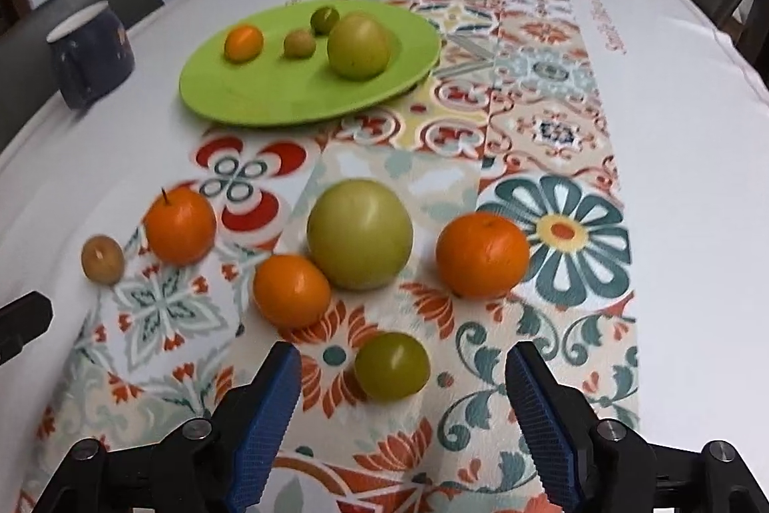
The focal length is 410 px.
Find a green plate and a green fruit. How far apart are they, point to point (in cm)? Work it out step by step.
Green plate: at (265, 90), depth ≈ 28.9 cm
Green fruit: at (358, 232), depth ≈ 16.7 cm
Gap in the image plane ≈ 14.1 cm
Depth gap = 28.9 − 16.7 = 12.2 cm
Straight-line distance = √(gap in the image plane² + depth gap²) = √(14.1² + 12.2²) = 18.6 cm
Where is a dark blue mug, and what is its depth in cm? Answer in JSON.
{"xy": [92, 54], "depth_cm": 28.0}
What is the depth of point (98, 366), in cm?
16.2
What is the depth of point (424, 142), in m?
0.26
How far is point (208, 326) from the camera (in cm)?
18.0
